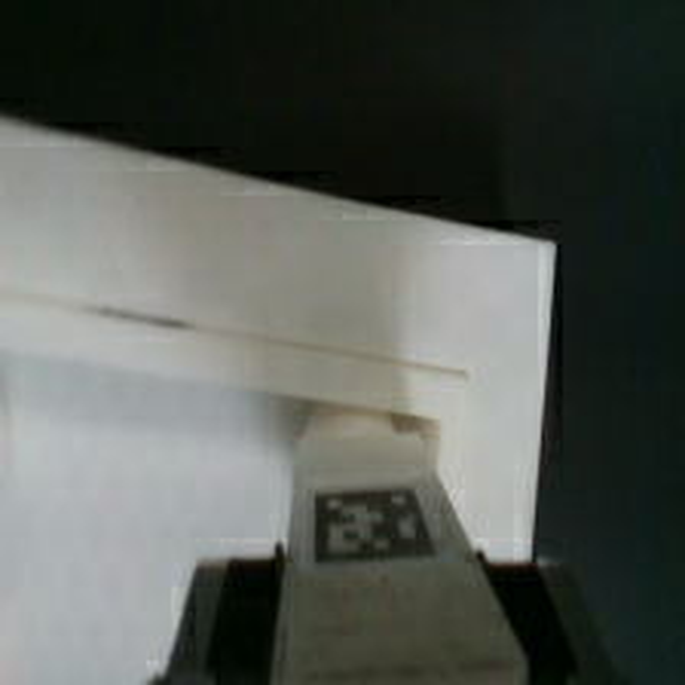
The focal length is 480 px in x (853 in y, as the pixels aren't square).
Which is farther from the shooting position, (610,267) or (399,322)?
(610,267)

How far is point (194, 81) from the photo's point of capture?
5.35 inches

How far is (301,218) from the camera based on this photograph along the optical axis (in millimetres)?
114

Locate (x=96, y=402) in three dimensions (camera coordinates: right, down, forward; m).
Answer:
(-0.072, 0.010, 0.139)

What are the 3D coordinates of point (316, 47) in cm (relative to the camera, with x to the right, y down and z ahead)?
(-0.9, -4.7, 13.8)

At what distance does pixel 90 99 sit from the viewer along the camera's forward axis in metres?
0.13

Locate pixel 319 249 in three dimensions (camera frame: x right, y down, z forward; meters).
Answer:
(-0.007, -0.012, 0.115)

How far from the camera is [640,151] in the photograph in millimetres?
150

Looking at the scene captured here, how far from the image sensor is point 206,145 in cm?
13.8

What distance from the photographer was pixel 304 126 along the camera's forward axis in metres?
0.14

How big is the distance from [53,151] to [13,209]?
1.2cm

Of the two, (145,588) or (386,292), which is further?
(145,588)

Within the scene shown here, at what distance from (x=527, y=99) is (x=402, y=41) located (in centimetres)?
3.9

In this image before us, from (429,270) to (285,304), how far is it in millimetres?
35

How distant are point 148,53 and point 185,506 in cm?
7.3

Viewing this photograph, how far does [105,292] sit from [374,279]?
0.205 ft

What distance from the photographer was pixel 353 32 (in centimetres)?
13.9

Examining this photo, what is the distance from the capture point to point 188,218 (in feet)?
0.37

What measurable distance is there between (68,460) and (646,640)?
0.615ft

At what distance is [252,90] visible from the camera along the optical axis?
0.14 meters
